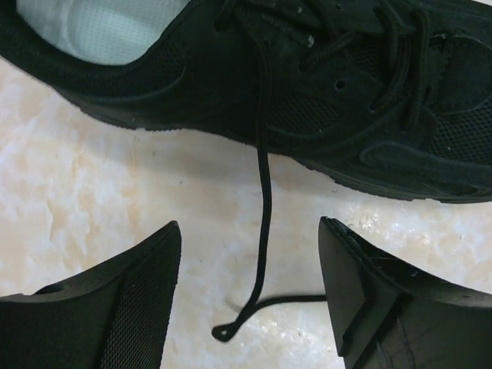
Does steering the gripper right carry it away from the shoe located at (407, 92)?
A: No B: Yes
A
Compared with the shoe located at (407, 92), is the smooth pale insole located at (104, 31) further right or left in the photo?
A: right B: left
B
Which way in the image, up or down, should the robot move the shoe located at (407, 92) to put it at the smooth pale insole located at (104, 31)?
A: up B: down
A
